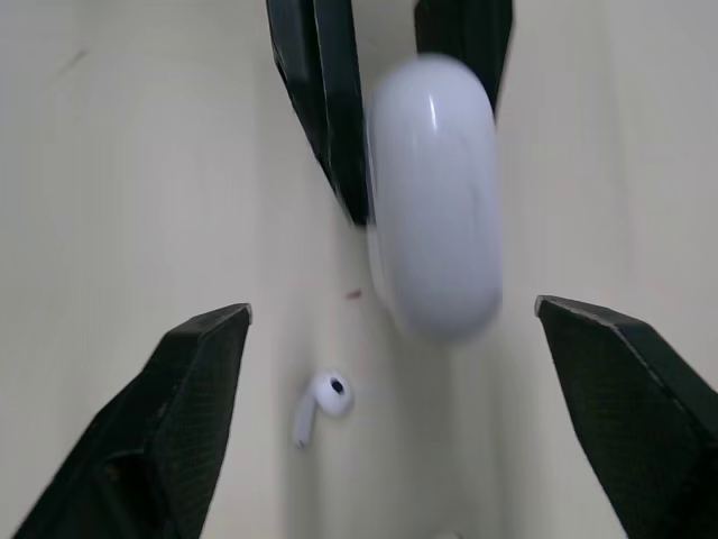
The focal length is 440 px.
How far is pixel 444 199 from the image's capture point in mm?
78

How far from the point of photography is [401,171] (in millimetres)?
80

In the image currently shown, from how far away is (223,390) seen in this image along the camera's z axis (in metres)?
0.082

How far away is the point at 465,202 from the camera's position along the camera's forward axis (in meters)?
0.078

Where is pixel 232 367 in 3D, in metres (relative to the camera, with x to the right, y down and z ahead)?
(-0.026, 0.020, 0.088)

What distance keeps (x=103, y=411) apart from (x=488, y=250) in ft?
0.225

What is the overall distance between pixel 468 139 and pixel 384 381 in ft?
0.384

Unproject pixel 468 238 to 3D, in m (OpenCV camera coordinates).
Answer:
(0.019, -0.006, 0.079)

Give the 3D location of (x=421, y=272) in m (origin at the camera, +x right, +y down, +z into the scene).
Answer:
(0.011, 0.000, 0.080)

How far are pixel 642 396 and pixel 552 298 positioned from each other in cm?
3.4

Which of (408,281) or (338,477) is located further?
(338,477)

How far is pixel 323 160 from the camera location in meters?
0.083

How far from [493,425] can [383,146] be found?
0.432ft

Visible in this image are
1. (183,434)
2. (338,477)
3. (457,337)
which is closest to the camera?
(183,434)

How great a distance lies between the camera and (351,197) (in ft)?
0.273

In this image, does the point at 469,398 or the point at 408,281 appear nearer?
the point at 408,281

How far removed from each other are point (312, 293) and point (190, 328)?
0.098 meters

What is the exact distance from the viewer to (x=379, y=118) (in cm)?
8.5

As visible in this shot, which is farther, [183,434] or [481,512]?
[481,512]

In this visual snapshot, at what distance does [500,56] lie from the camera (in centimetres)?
8.6

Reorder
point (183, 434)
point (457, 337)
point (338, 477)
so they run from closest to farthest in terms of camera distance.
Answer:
point (183, 434) → point (457, 337) → point (338, 477)

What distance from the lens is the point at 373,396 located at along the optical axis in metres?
0.173

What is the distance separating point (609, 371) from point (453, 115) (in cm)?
5.3
